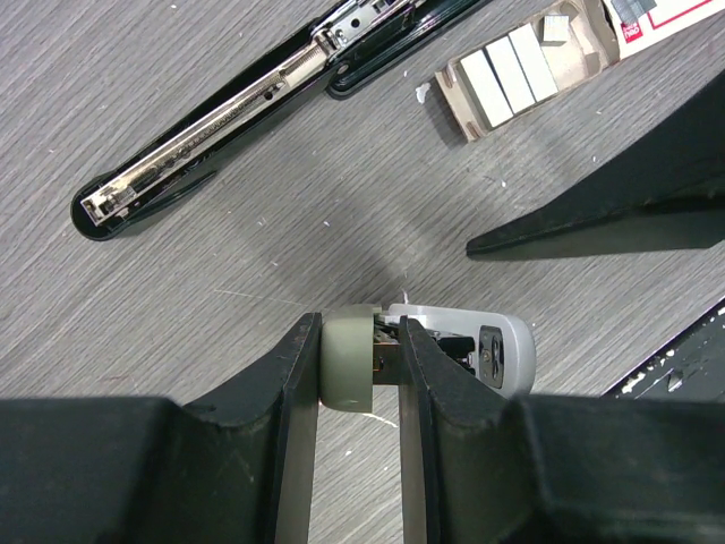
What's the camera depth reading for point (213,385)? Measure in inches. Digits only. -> 9.6
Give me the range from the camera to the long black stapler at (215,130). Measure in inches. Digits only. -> 8.1
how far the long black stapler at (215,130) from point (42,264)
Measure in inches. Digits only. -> 4.8
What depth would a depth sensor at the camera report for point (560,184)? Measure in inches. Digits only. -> 9.2
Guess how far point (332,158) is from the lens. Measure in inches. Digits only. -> 9.0
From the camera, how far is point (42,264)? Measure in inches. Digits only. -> 9.2
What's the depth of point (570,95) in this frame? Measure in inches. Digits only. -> 9.0
